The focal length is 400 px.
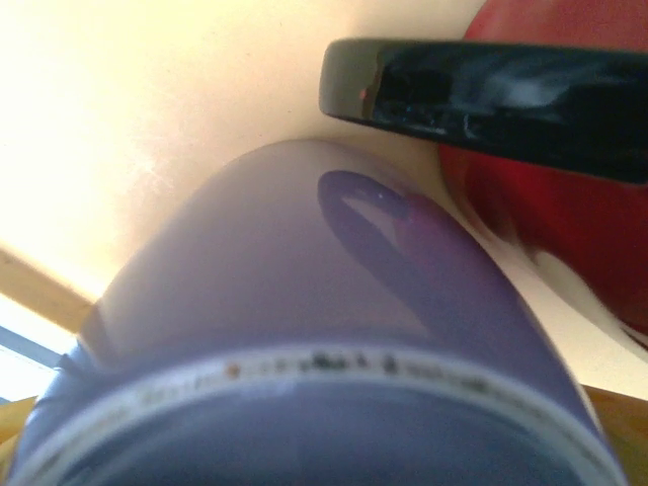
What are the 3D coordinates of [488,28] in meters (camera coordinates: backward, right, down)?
(-0.089, 0.037, -0.050)

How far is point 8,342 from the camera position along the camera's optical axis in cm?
13.3

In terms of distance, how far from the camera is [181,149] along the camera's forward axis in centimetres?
10.8

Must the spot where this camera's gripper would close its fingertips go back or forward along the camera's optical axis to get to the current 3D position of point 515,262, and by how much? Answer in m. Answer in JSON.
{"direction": "forward", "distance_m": 0.031}

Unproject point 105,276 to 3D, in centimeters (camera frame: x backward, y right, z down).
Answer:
(-12.1, -6.7, 0.9)

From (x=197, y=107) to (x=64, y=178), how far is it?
43 mm

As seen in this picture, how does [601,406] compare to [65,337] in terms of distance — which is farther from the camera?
[65,337]

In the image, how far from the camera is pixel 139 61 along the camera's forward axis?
0.100 metres

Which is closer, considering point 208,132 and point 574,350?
point 208,132

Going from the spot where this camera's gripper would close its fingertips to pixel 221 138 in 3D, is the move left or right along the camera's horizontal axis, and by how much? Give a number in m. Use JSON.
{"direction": "left", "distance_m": 0.028}

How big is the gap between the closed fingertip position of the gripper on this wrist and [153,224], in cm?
6.9

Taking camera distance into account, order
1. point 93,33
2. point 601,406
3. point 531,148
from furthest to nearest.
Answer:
point 93,33, point 601,406, point 531,148

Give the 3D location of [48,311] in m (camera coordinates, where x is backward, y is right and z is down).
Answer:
(-0.119, -0.084, 0.019)

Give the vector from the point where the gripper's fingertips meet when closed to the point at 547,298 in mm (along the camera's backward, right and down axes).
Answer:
(-36, 72, -19)

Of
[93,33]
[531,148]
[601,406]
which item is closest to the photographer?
[531,148]

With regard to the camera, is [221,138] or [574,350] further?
[574,350]

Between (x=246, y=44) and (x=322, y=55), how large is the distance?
0.019m

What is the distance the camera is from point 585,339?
0.136m

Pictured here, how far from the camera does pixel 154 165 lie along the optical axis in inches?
4.30

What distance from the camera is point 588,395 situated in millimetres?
80

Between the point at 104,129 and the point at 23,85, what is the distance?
21 millimetres

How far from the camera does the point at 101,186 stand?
0.111 m

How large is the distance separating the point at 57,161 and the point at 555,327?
6.38 inches

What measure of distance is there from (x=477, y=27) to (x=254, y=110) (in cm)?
5.8

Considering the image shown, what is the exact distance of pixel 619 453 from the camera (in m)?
0.065

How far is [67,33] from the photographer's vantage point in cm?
9.7
